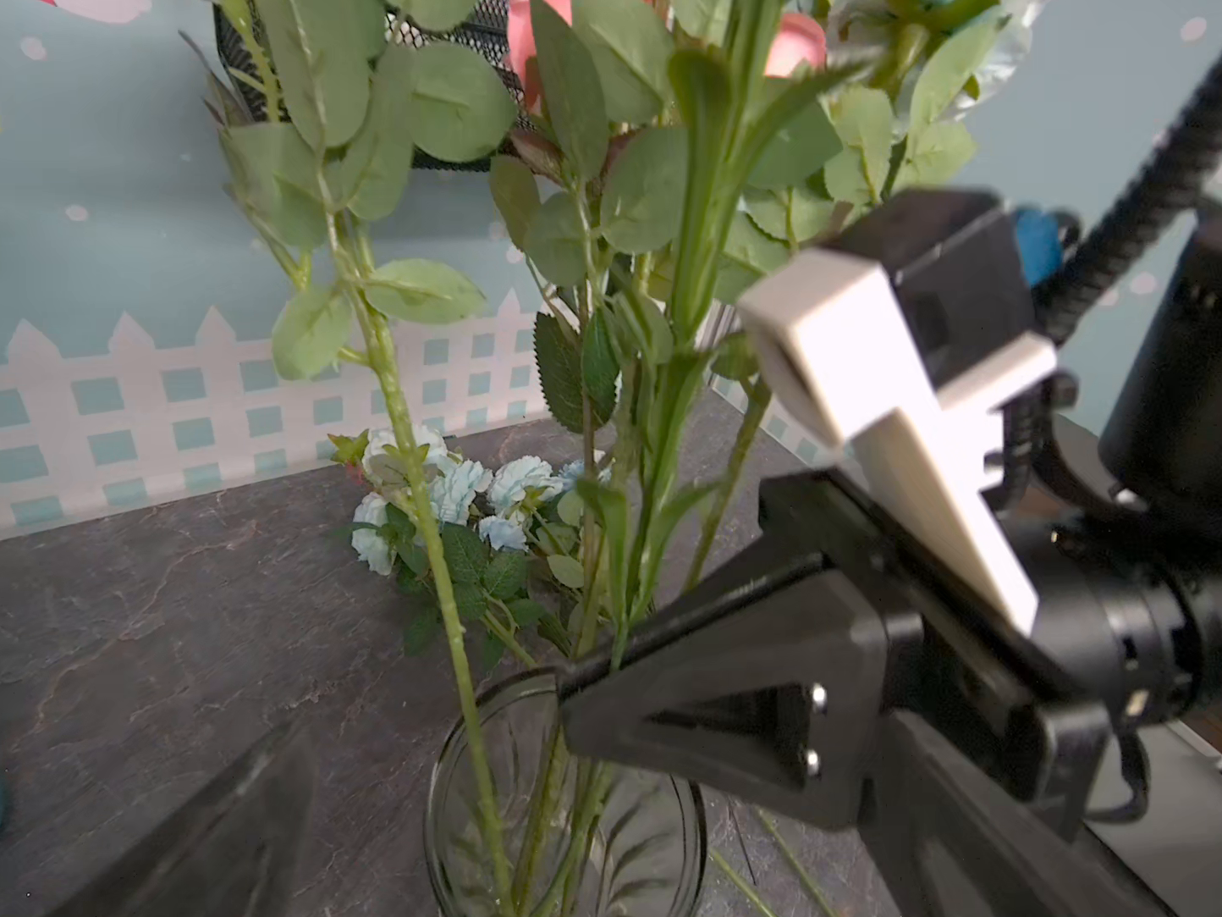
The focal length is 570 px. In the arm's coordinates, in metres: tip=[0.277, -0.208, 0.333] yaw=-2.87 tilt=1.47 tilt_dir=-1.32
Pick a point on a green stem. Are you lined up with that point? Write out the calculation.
Green stem: at (817, 893)
Where the gripper would land if lowered vertically: below the picture
Error right in the picture ≈ 0.218 m
Error up in the picture ≈ 0.109 m
Picture right, in the arm's axes = (cos(yaw), sin(yaw)) = (cos(-2.87), sin(-2.87)) = (-0.963, -0.268)
Picture up, in the arm's axes = (-sin(yaw), cos(yaw)) = (0.268, -0.963)
Move = error right * picture right + error up * picture up = 0.218 * (-0.963, -0.268) + 0.109 * (0.268, -0.963) = (-0.181, -0.163) m
New position = tip + move = (0.277, -0.208) + (-0.181, -0.163) = (0.096, -0.371) m
Length of the move = sqrt((-0.181)^2 + (-0.163)^2) = 0.244 m
Lined up (within 0.02 m)? 0.244 >= 0.02, so no
